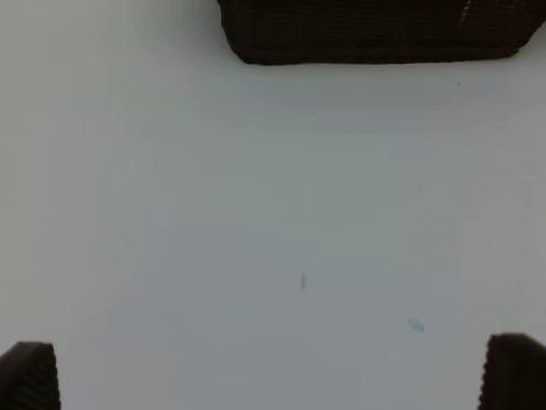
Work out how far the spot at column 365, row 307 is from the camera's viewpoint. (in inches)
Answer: 17 inches
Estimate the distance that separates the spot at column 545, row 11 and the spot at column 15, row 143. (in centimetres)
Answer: 40 centimetres
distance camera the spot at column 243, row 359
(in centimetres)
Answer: 39 centimetres
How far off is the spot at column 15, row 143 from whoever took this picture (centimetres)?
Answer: 47 centimetres
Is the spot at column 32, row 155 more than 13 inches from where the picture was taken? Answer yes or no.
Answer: Yes
